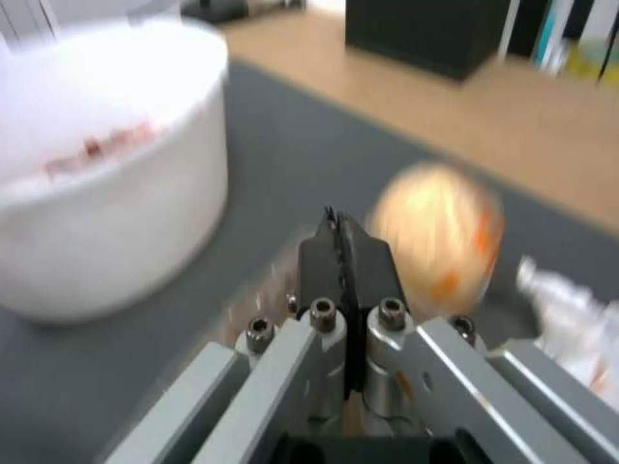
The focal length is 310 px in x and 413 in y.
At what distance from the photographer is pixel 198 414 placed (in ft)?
0.205

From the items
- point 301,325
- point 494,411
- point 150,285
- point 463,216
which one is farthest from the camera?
point 150,285

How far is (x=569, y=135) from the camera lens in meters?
0.328

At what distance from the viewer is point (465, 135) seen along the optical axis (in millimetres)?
342

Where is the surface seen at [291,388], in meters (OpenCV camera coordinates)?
(-0.004, 0.025, 0.068)

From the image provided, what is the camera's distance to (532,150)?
12.44 inches

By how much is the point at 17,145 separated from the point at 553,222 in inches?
17.97

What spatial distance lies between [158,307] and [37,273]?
6.9 cm

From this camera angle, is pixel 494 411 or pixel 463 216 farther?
pixel 463 216

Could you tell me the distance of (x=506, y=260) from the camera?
0.751 feet

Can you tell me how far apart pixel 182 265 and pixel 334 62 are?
37.0cm

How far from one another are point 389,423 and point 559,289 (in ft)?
0.468

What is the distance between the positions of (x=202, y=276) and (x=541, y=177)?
0.305m

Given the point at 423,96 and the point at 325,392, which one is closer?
the point at 325,392

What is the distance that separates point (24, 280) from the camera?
17.2 centimetres

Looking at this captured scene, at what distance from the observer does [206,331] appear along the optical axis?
0.204m

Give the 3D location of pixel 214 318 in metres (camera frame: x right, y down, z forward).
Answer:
(-0.064, 0.044, 0.212)

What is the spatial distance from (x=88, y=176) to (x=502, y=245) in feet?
0.886

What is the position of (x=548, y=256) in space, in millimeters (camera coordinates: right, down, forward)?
(173, 14, 229)

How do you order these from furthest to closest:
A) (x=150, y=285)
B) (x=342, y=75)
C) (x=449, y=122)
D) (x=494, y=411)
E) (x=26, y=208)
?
(x=342, y=75) → (x=449, y=122) → (x=150, y=285) → (x=26, y=208) → (x=494, y=411)

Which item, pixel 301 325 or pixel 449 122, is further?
pixel 449 122

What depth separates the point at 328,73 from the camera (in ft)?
1.574

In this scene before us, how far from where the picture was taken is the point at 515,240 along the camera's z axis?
9.46 inches
